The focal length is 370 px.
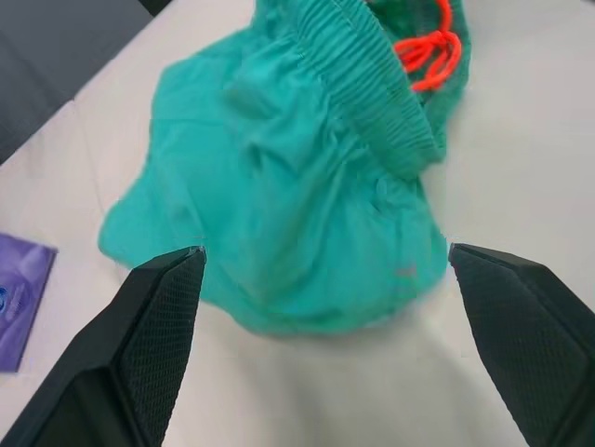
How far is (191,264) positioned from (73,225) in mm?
384

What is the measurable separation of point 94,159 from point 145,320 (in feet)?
1.473

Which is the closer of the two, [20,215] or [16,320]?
[16,320]

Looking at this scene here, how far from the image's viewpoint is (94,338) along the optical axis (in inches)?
2.39

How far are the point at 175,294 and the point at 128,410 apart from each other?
0.084ft

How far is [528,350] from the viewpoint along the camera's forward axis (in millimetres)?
70

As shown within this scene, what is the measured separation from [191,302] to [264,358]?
0.531 feet

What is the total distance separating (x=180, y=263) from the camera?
86mm

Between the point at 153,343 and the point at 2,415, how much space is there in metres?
0.404

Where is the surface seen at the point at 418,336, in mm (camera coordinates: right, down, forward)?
(66, 61, 198)

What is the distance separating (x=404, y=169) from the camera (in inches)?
6.75

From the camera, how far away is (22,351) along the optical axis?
1.096 feet

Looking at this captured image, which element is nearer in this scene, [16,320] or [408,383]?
[408,383]

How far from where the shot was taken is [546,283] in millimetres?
71

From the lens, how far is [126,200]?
32.1 cm

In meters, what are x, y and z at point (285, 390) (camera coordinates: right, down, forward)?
(-0.008, 0.102, 0.226)

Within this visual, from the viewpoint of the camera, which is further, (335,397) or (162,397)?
(335,397)

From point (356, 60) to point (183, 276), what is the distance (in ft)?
0.353

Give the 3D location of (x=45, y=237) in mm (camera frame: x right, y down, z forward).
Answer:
(-294, 14, 421)

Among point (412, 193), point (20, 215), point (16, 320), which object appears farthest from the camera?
point (20, 215)

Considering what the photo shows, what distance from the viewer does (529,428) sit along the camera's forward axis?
0.071 meters

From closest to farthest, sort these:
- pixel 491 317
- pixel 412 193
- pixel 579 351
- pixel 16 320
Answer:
1. pixel 579 351
2. pixel 491 317
3. pixel 412 193
4. pixel 16 320

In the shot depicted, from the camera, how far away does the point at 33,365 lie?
326mm
